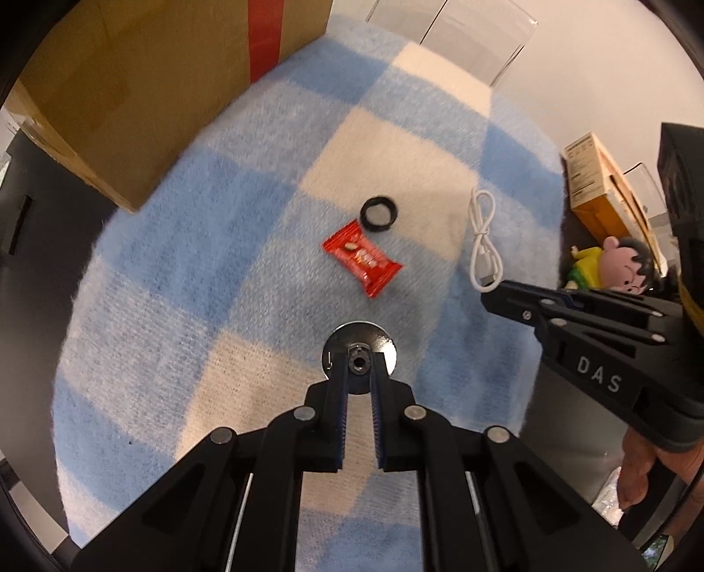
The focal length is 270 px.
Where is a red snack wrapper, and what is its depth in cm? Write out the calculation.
Position in the image: (348, 245)
Endpoints: (337, 232), (387, 282)
Size in the image = sqrt((387 - 337)**2 + (282 - 232)**2) = 71 px
Actual size ~ 4.6 cm
Depth = focal length * actual size / size in the image = 270 * 4.6 / 71 = 17.5 cm
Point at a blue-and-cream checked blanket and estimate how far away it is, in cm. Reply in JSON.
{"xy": [211, 298], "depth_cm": 14.9}
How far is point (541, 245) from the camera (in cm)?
23.0
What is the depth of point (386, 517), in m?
0.154
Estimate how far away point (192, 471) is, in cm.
5.0
